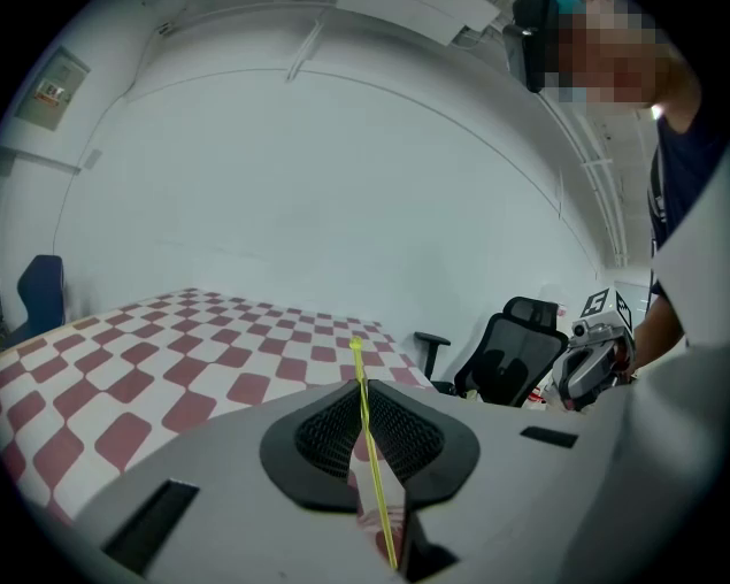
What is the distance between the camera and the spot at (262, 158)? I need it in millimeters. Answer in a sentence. In this image, the depth of the spot at (262, 158) is roughly 638 mm.
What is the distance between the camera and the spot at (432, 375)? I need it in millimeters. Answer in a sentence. In this image, the depth of the spot at (432, 375) is roughly 1050 mm.
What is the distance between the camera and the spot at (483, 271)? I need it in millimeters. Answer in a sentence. In this image, the depth of the spot at (483, 271) is roughly 986 mm.
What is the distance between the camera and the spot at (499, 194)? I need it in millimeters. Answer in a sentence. In this image, the depth of the spot at (499, 194) is roughly 930 mm.
